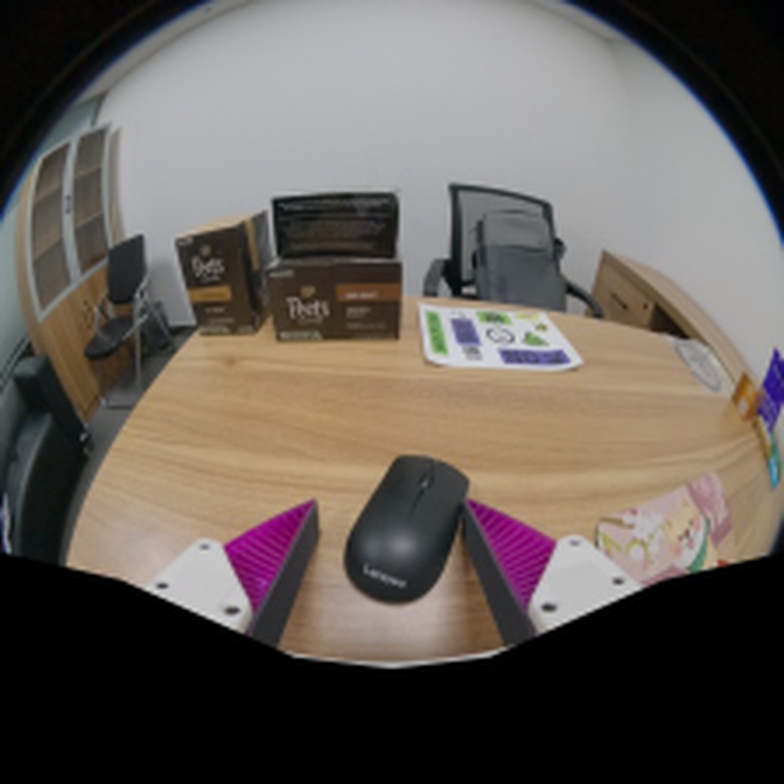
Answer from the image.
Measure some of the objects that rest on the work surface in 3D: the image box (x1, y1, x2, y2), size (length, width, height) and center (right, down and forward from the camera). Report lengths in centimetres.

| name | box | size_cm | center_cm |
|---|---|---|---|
| black computer mouse | [343, 455, 469, 602] | [9.0, 5.4, 4.1] | [1.0, 8.3, 17.0] |

